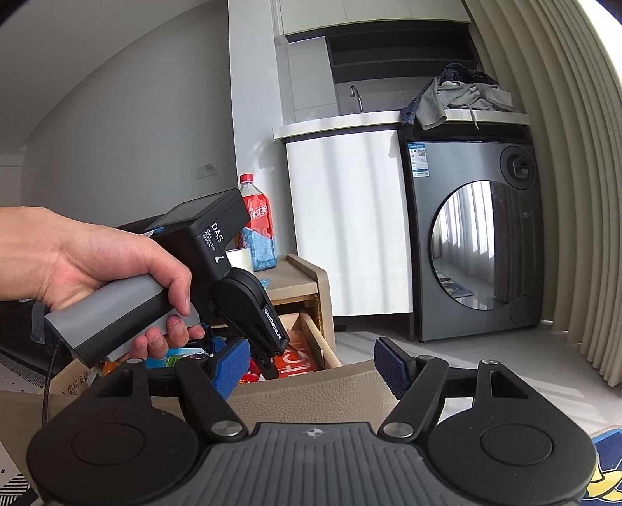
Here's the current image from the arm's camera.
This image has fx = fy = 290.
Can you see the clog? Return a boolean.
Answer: false
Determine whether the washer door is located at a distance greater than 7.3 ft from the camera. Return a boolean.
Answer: false
